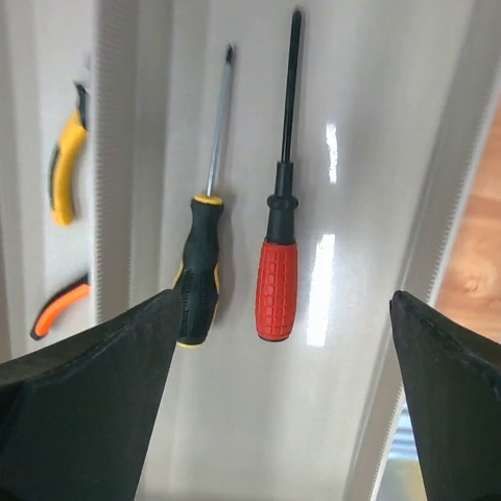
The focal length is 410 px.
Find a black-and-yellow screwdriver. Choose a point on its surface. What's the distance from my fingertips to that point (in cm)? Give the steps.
Where the fingertips would meet: at (285, 301), depth ~ 14.9 cm
Black-and-yellow screwdriver: at (197, 282), depth ~ 21.6 cm
Ahead = object depth - fingertip depth = 21.6 - 14.9 = 6.7 cm
Right of the fingertips ~ -4.9 cm
Down from the fingertips ~ -0.1 cm
Total distance = sqrt(ahead**2 + right**2 + down**2) = sqrt(6.7**2 + (-4.9)**2 + (-0.1)**2) = 8.3 cm
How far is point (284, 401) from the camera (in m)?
0.26
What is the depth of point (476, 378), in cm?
7.8
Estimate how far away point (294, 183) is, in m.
0.22
